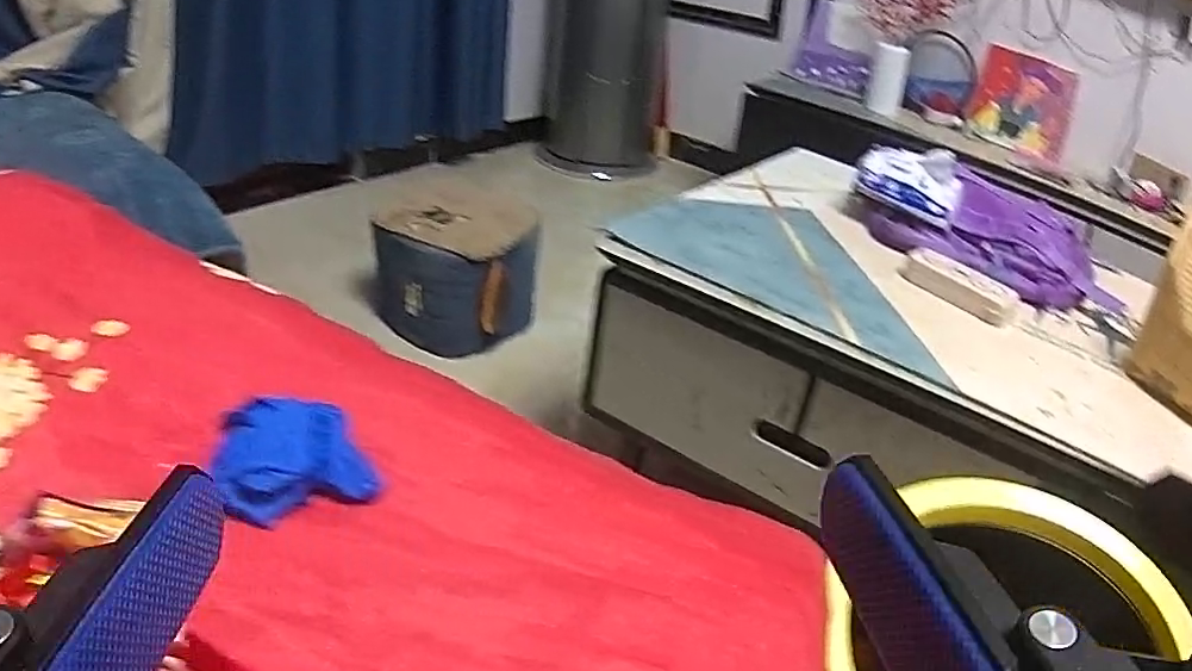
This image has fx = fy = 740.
The width of the blue storage stool near [455, 274] is 32.9 cm.
The camera depth at the crumpled blue scrap near [297, 458] is 27.4 cm.
Looking at the blue storage stool near [455, 274] and the red floral blanket near [455, 648], what sits nearer the lens is the red floral blanket.
From the lens, the low coffee table near [967, 386] is about 65.2 cm away.
